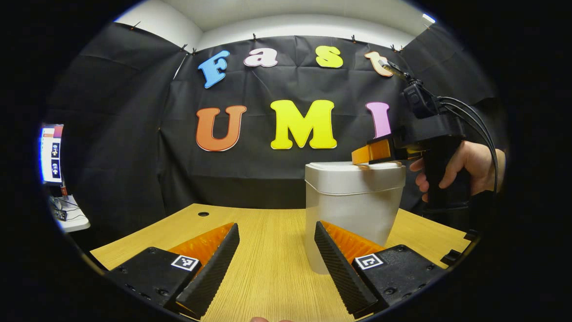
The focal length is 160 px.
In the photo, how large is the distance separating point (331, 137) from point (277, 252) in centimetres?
63.6

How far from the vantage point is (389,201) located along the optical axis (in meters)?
0.231

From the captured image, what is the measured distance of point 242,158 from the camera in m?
0.754

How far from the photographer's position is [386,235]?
0.243m

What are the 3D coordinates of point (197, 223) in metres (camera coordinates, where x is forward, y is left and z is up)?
(0.485, 0.335, -0.274)

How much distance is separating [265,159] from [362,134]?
20.84 inches

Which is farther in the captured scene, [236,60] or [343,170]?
[236,60]

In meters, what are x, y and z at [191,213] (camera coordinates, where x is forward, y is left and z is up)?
(0.578, 0.423, -0.272)

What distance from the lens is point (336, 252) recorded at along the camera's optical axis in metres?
0.091

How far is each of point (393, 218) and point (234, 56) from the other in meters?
1.202

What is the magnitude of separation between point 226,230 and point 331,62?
3.541 ft

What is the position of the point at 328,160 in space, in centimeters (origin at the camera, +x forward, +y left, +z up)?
(76.4, -21.5, 0.3)

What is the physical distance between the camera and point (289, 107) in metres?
0.764

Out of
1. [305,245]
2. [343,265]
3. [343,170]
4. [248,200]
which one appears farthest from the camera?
[248,200]

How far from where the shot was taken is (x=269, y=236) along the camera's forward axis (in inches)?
17.93

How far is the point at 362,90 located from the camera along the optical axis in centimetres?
77.0

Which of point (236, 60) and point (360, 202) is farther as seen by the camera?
point (236, 60)

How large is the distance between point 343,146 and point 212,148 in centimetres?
67.6

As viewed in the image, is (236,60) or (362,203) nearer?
(362,203)

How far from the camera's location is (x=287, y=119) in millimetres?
764

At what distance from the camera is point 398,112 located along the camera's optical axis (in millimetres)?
720

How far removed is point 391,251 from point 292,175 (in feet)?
2.247

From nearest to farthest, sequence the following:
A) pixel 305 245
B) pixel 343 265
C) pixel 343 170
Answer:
pixel 343 265, pixel 343 170, pixel 305 245
